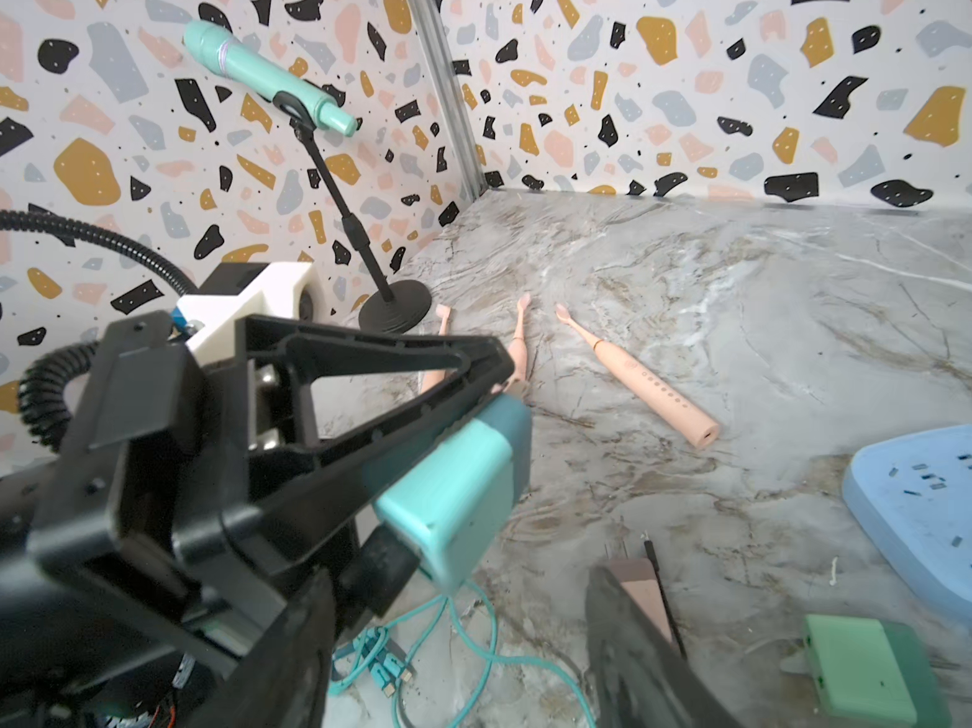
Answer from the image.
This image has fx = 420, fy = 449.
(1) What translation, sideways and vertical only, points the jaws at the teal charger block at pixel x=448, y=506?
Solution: 0.4 cm to the left, 1.4 cm up
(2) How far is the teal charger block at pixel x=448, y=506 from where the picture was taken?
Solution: Approximately 9.9 cm
